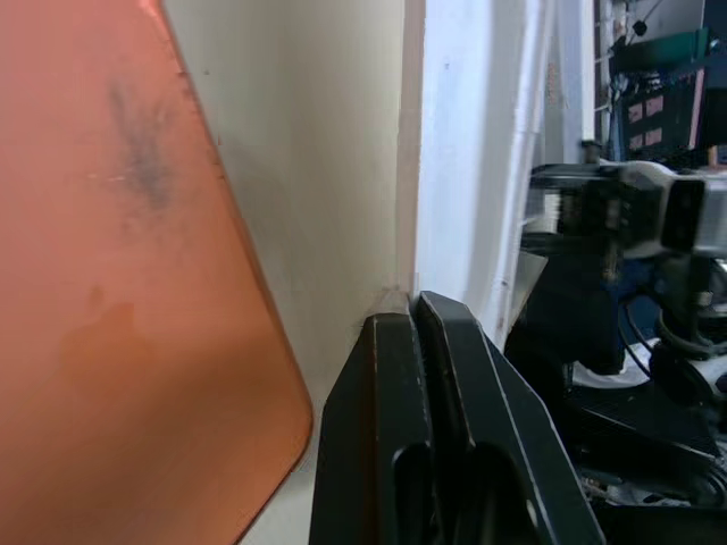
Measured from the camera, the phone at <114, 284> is 0.092 m away.
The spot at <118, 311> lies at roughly 0.093 m from the camera.
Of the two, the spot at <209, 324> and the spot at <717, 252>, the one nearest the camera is the spot at <209, 324>.
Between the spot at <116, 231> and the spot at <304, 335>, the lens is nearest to the spot at <116, 231>.
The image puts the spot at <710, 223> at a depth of 0.253 m.
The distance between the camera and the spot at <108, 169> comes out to 0.087 m.
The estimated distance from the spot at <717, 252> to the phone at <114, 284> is 0.308 m.
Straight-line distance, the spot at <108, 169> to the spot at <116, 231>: 0.012 m.
